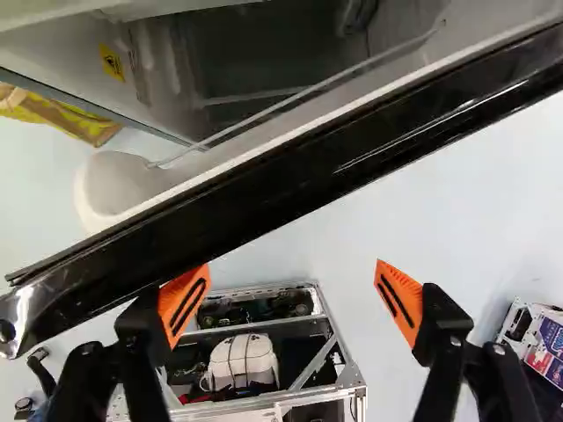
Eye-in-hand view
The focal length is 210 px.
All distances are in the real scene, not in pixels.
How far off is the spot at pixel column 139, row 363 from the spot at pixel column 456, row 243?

1276 mm

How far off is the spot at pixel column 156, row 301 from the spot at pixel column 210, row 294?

860 mm

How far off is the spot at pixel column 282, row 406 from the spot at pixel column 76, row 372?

469 mm

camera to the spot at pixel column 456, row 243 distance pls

1017 mm

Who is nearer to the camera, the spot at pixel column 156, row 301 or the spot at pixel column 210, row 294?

the spot at pixel column 156, row 301

